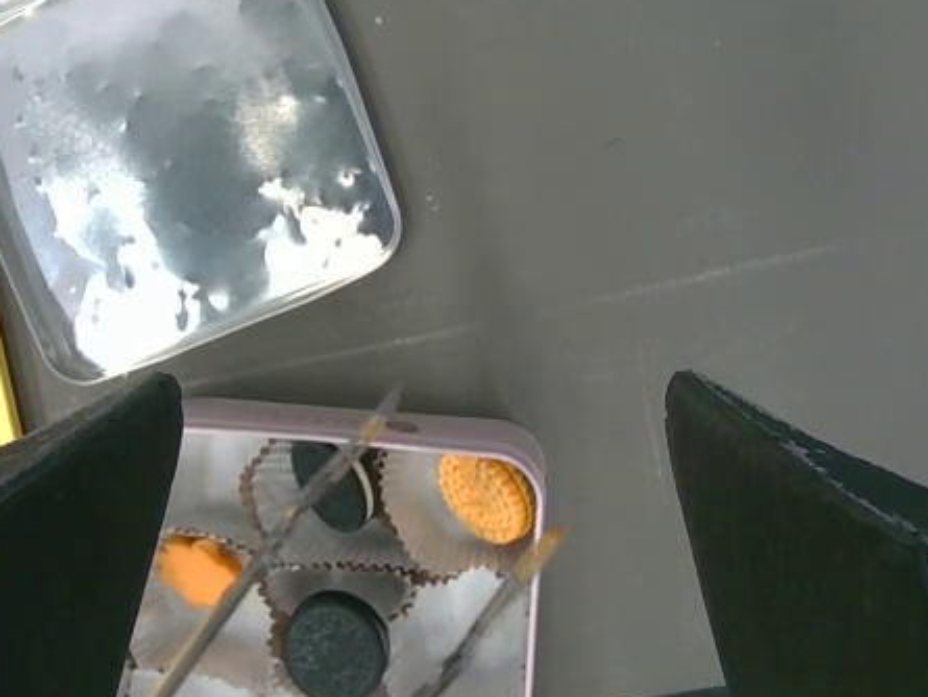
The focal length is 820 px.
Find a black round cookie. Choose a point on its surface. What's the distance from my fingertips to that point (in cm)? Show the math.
Where the fingertips would meet: pixel (421, 389), depth ≈ 14.9 cm
Black round cookie: pixel (338, 645), depth ≈ 33.5 cm
Forward = object depth - fingertip depth = 33.5 - 14.9 = 18.6 cm
Right of the fingertips ≈ -3.9 cm
Down from the fingertips ≈ 13.1 cm
Distance = sqrt(forward^2 + right^2 + down^2) = sqrt(18.6^2 + (-3.9)^2 + 13.1^2) = 23.1 cm
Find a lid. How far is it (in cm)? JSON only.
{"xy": [161, 119], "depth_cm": 38.4}
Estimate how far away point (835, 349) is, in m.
0.349
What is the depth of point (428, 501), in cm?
35.5
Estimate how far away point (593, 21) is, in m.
0.357
